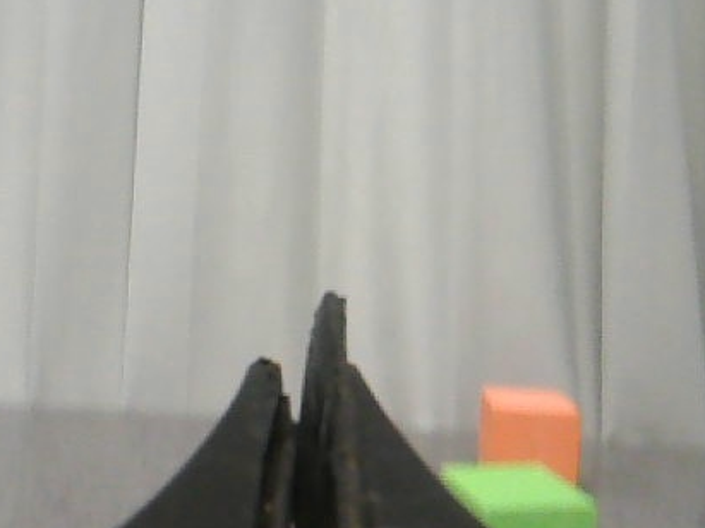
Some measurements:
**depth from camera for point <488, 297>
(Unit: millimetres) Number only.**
787

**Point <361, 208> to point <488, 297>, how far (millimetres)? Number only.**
143

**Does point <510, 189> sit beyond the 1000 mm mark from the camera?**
no

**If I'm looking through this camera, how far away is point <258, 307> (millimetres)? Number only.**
787

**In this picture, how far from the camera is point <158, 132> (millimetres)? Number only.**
777

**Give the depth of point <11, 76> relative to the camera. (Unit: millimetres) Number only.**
780

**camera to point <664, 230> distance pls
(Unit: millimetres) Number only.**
767

